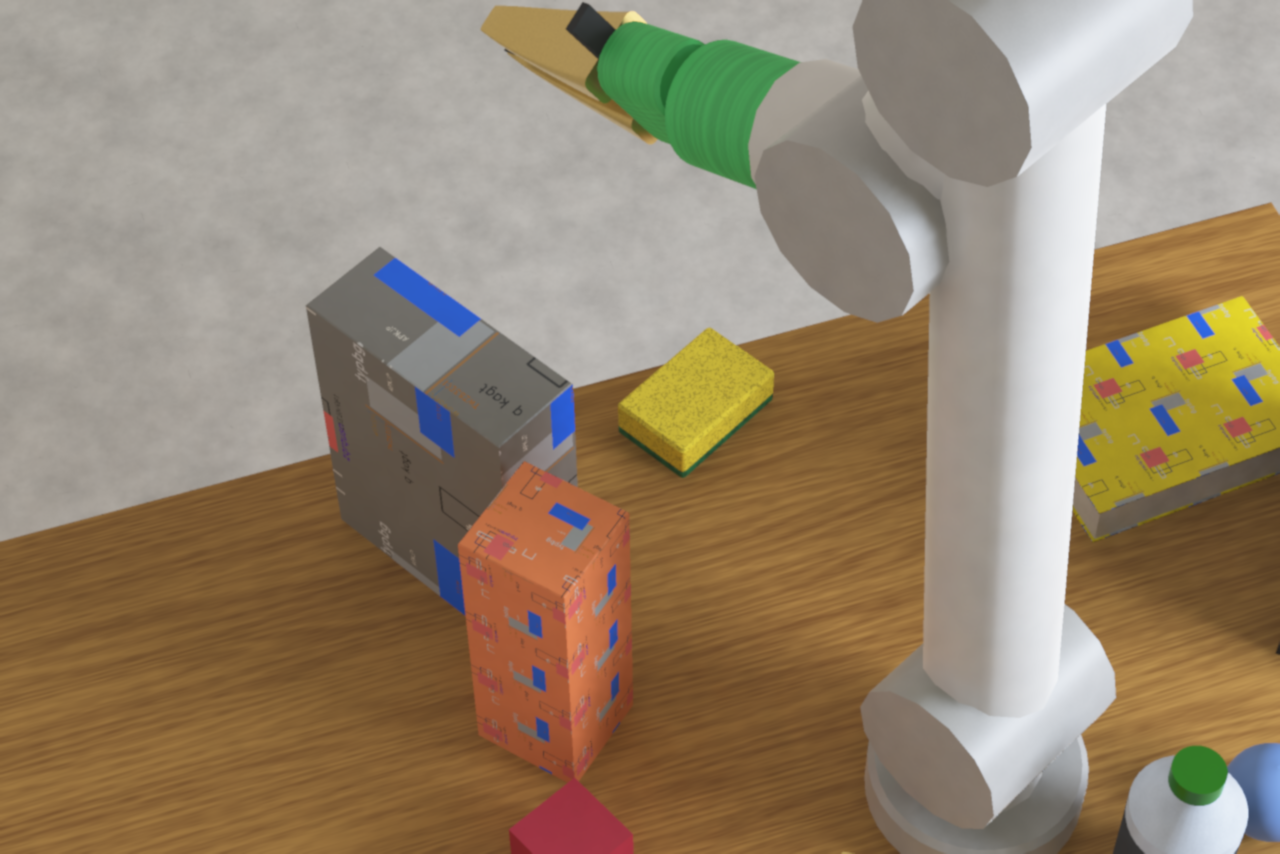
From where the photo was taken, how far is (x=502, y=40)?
4.730 feet

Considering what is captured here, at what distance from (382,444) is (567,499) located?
0.542 feet

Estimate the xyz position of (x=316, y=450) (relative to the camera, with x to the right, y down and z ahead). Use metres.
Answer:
(-0.327, 0.024, 2.735)

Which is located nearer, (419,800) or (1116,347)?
(419,800)

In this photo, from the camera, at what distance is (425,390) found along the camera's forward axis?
59.32 inches

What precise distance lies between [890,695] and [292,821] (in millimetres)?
366

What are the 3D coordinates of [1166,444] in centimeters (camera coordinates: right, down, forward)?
(33.2, 1.1, 170.6)

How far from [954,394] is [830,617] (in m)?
0.410

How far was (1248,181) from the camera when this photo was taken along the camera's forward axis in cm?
294.4

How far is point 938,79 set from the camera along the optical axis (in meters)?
1.114

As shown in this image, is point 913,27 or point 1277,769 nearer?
point 913,27

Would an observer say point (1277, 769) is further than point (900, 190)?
Yes

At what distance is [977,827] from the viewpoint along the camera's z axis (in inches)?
58.96

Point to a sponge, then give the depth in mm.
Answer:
[695, 402], 1732 mm

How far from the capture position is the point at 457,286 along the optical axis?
286.4cm

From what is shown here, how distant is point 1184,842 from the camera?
57.50 inches

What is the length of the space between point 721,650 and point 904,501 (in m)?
0.162

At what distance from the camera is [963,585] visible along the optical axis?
1.383m
